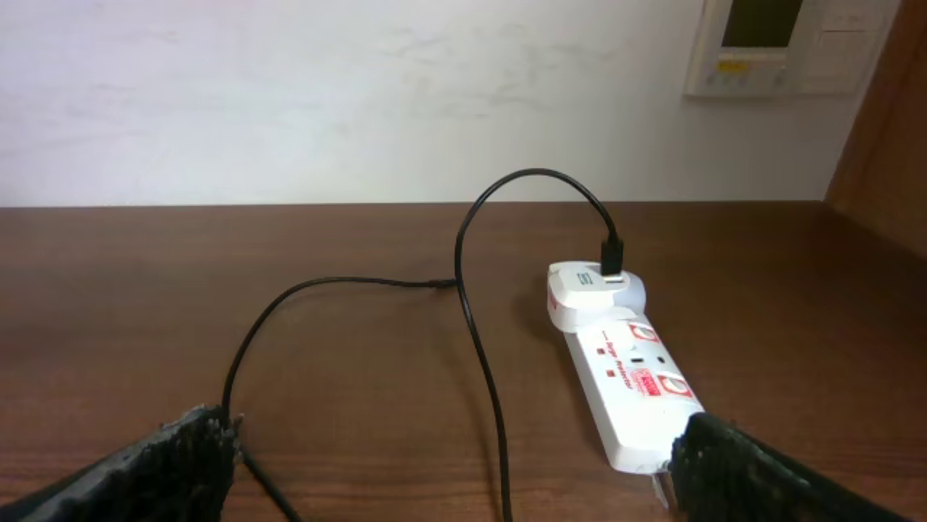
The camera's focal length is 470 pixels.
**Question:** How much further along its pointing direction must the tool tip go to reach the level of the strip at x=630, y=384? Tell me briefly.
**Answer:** The axial distance from the jaws to the strip at x=630, y=384 is 0.169 m.

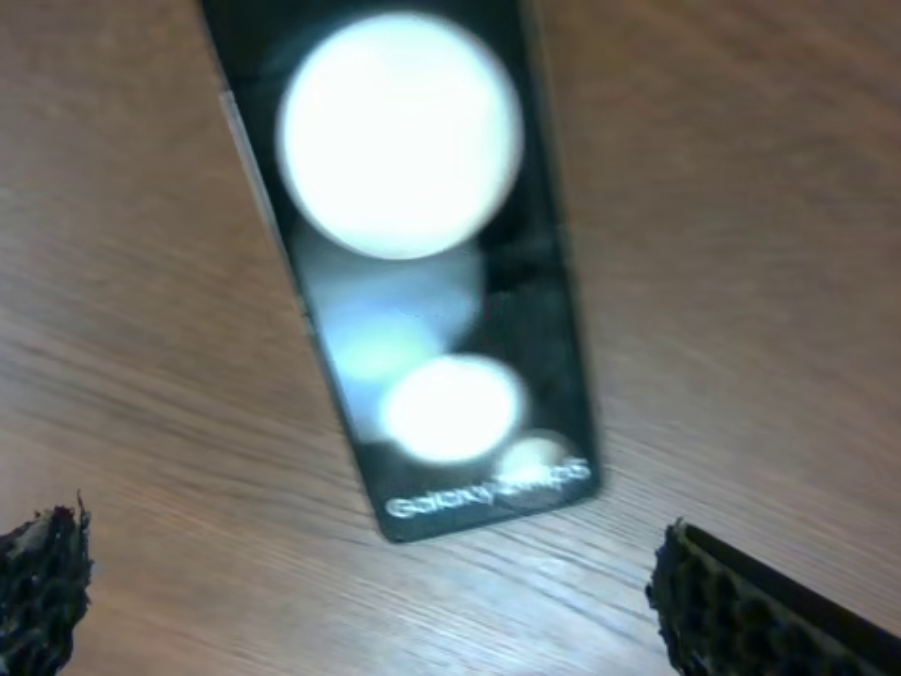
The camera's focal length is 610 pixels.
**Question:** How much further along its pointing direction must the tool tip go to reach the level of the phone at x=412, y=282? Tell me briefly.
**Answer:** The axial distance from the jaws to the phone at x=412, y=282 is 0.080 m.

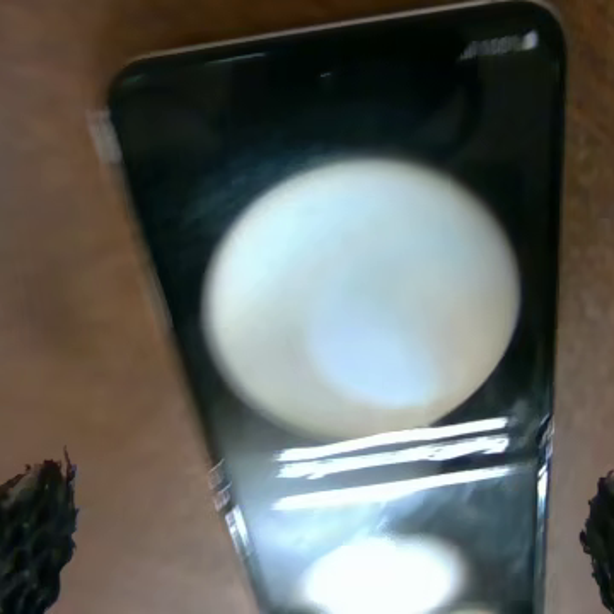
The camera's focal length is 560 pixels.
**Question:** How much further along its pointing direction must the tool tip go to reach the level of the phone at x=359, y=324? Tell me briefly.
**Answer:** The axial distance from the jaws to the phone at x=359, y=324 is 0.022 m.

